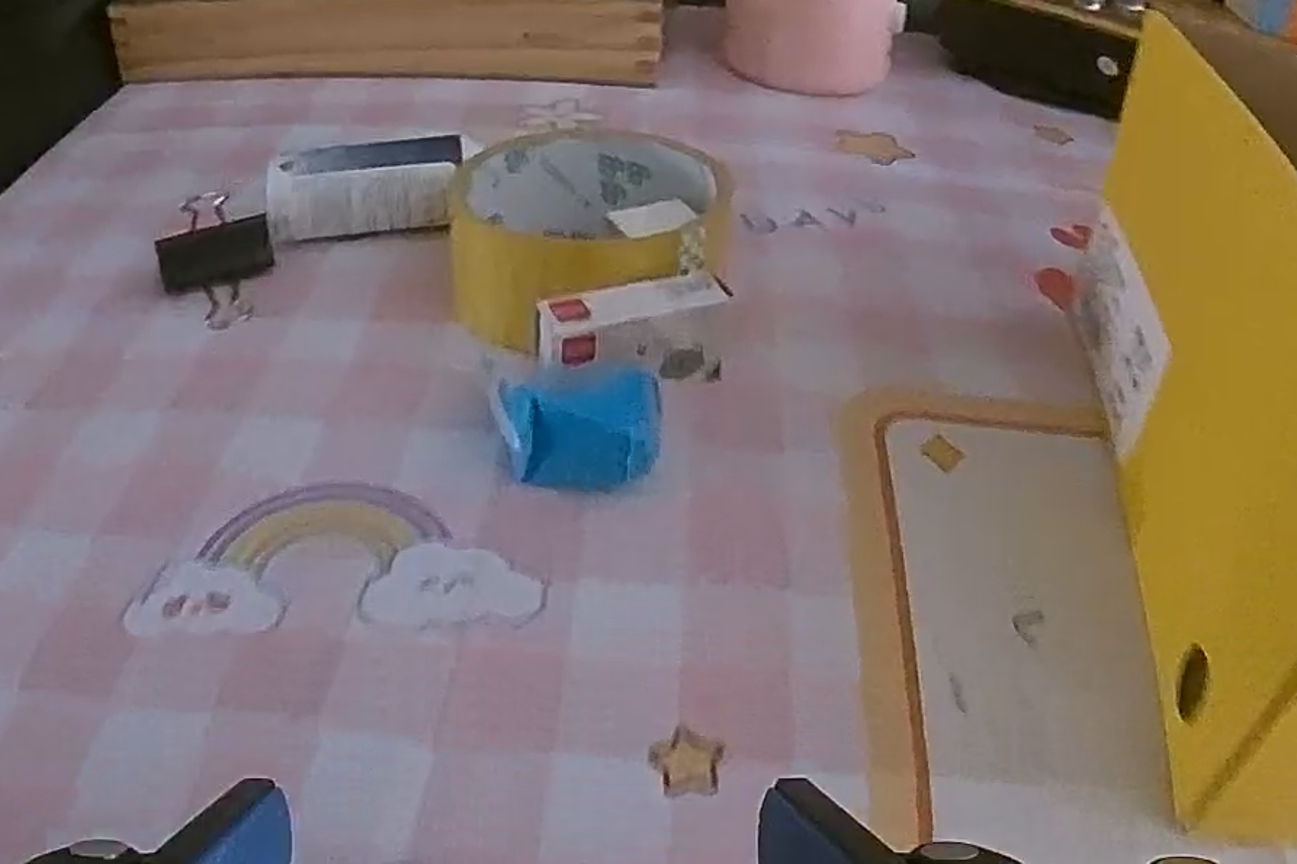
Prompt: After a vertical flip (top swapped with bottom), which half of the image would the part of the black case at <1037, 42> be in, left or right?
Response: right

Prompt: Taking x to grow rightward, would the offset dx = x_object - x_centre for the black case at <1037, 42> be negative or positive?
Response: positive

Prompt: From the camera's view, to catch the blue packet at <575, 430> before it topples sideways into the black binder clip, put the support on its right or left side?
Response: left

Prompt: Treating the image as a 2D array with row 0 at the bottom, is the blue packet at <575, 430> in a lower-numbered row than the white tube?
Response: yes

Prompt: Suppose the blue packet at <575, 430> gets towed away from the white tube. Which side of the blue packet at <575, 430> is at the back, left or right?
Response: left

